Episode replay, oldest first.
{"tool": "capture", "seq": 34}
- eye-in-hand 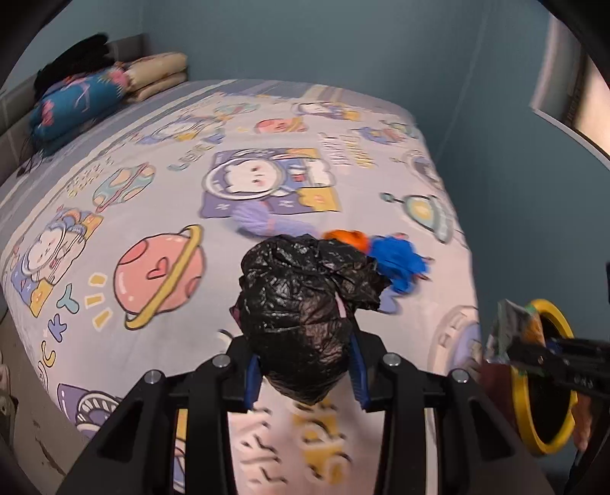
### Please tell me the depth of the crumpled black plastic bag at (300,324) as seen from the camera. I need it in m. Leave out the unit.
0.090

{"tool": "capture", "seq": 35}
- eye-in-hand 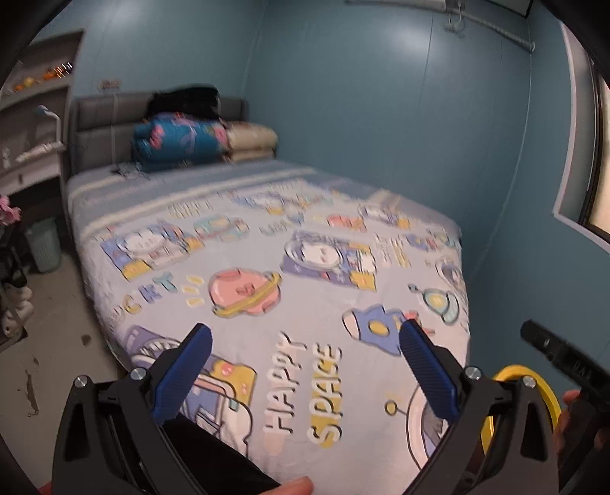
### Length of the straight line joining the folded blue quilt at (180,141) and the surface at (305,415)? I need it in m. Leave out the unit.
1.529

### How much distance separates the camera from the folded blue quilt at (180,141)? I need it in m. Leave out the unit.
1.176

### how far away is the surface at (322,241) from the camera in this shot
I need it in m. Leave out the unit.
0.751

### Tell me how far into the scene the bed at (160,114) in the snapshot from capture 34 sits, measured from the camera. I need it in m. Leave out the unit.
0.743

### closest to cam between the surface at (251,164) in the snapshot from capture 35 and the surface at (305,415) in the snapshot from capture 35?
surface at (305,415) in the snapshot from capture 35

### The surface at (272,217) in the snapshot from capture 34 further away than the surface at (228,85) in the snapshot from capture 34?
no

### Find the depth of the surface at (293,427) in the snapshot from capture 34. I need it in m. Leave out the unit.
0.187

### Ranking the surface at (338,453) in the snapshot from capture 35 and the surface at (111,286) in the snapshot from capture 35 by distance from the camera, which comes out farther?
surface at (111,286) in the snapshot from capture 35

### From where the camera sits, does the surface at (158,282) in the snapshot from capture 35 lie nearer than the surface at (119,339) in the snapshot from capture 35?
no

